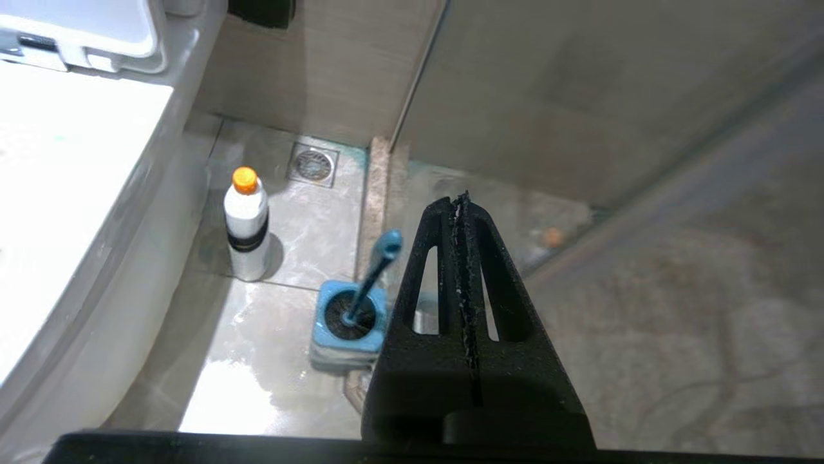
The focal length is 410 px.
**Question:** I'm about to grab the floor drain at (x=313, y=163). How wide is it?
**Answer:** About 9.7 centimeters across.

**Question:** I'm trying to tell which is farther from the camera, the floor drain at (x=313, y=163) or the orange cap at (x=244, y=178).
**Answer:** The floor drain lies farther out.

